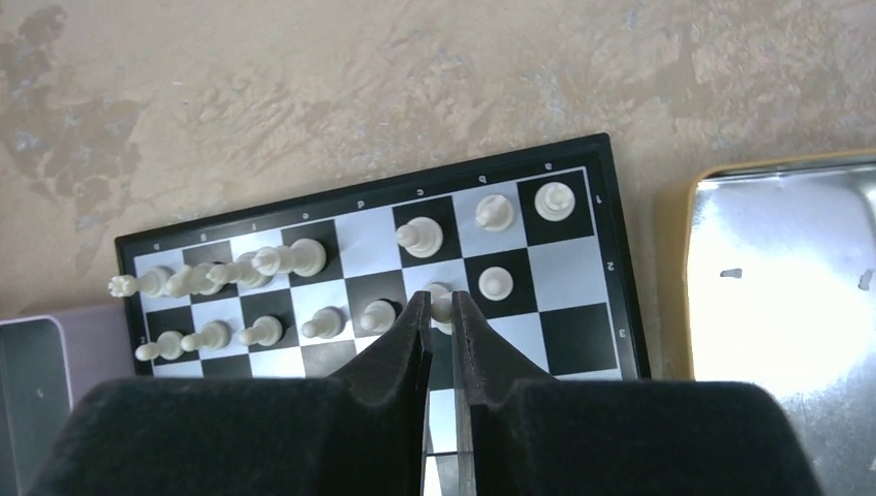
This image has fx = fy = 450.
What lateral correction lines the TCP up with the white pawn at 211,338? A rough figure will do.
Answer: The side offset from the fingertips to the white pawn at 211,338 works out to 13 cm left.
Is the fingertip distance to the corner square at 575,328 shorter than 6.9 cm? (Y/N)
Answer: N
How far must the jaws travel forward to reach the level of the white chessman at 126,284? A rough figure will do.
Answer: Projected onto the approach axis, the distance from the fingertips to the white chessman at 126,284 comes to 5 cm.
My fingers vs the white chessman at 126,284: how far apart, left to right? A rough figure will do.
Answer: The lateral shift required before the jaws line up with the white chessman at 126,284 is 16 cm left.
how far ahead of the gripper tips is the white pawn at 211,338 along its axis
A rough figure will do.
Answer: Looking down the gripper's axis, the fingertips are behind the white pawn at 211,338 by 4 cm.
